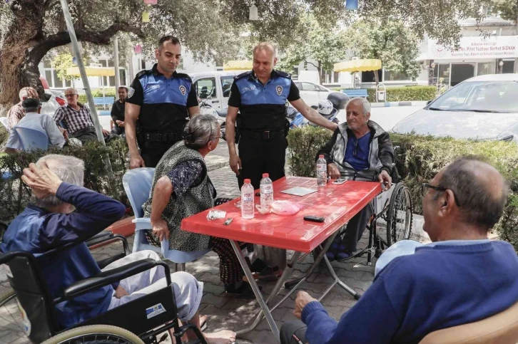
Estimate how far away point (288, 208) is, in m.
2.895
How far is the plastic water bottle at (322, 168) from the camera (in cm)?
372.7
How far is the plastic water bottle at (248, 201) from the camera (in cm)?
279.9
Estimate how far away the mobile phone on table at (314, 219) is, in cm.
269.7
